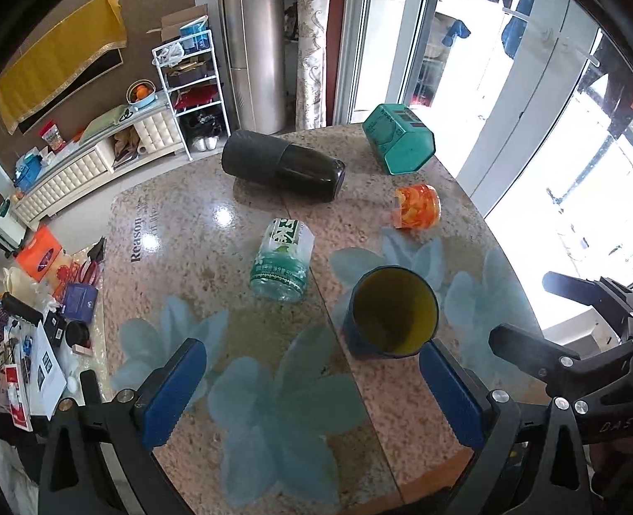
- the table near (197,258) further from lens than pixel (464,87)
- No
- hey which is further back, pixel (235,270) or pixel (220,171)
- That's pixel (220,171).
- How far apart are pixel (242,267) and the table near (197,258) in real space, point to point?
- Just about 71mm.
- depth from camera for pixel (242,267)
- I'd estimate 331mm.
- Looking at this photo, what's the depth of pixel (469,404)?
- Depth: 63mm.
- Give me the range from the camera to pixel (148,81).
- Estimated at 1102mm.
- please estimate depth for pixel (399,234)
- Depth: 366mm.
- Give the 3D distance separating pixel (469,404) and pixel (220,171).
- I get 463mm.
